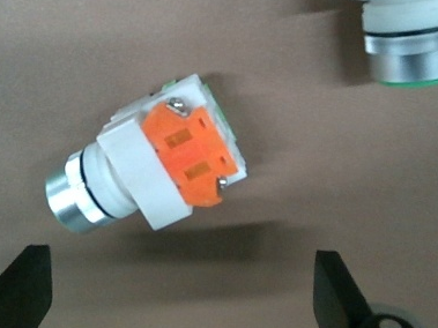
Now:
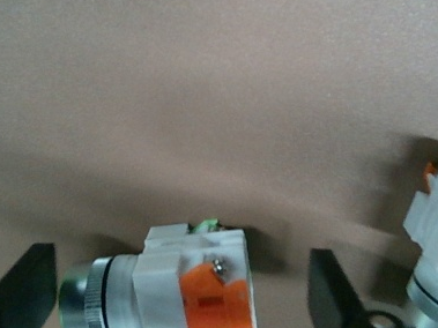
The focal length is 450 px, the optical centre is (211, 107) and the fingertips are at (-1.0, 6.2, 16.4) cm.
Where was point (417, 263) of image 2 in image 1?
[362, 18]
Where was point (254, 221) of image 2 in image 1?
[210, 66]
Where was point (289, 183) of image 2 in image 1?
[214, 9]
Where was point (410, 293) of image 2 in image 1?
[370, 49]
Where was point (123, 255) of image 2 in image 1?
[93, 143]
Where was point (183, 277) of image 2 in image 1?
[144, 124]
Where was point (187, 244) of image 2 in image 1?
[146, 102]
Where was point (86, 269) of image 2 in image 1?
[65, 169]
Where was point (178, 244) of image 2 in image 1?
[138, 108]
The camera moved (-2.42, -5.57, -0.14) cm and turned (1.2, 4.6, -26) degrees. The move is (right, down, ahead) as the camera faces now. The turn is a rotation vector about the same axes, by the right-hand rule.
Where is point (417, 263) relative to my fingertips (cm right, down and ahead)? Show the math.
Match in image 1: (362, 18)
Lens distortion: small
With the camera's turn undone = (362, 18) rotated by (-1.2, -4.6, 26) degrees = (344, 95)
Shift in y = 95 - 263 = -168 px
Pixels from centre = 95 - 107 = -12 px
Depth = (focal length × move down - pixels from centre × move ahead) / shift = (450 × (-5.57) - (-12) × (-0.14)) / (-168) = (-2506.5 - 1.68) / (-168) = -2508.18 / (-168) = 14.9 cm
Right of the camera = (x - centre x) × depth / focal length = (417 - 211) × 14.9 / 450 = 6.8 cm
Down from the camera = (y - centre y) × depth / focal length = (263 - 107) × 14.9 / 450 = 5.2 cm
Offset = (right, down, depth) - fingertips = (6.8, 5.2, 14.9) - (-1.0, 6.2, 16.4) = (7.8, -1.0, -1.5) cm
Between the fingers? no
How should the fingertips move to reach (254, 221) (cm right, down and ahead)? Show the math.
Match in image 1: (210, 66)
Lens distortion: small
With the camera's turn undone = (210, 66) rotated by (-1.2, -4.6, 26) degrees = (191, 71)
Shift in y = 71 - 221 = -150 px
Pixels from centre = 71 - 107 = -36 px
Depth = (focal length × move down - pixels from centre × move ahead) / shift = (450 × (-5.57) - (-36) × (-0.14)) / (-150) = (-2506.5 - 5.04) / (-150) = -2511.54 / (-150) = 16.7 cm
Right of the camera = (x - centre x) × depth / focal length = (254 - 211) × 16.7 / 450 = 1.6 cm
Down from the camera = (y - centre y) × depth / focal length = (221 - 107) × 16.7 / 450 = 4.2 cm
Offset = (right, down, depth) - fingertips = (1.6, 4.2, 16.7) - (-1.0, 6.2, 16.4) = (2.6, -2.0, 0.3) cm
Between the fingers? no
